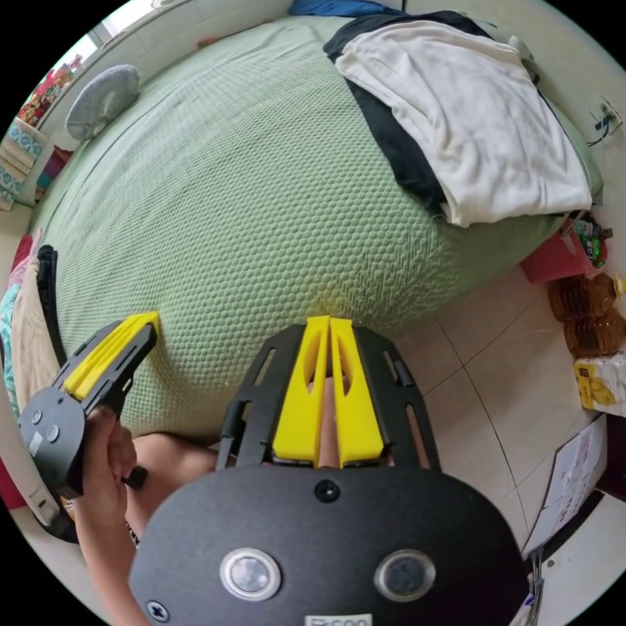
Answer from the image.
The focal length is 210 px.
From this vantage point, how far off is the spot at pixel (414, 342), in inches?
It's 23.1 inches away.

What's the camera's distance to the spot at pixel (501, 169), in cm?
That's 10.5 centimetres.

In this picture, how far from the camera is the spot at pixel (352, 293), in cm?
Its depth is about 16.9 centimetres.

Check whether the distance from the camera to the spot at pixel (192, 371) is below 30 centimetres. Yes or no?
Yes.

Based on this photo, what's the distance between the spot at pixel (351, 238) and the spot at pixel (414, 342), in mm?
Roughly 521 millimetres.

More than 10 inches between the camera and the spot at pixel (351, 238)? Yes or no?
No.

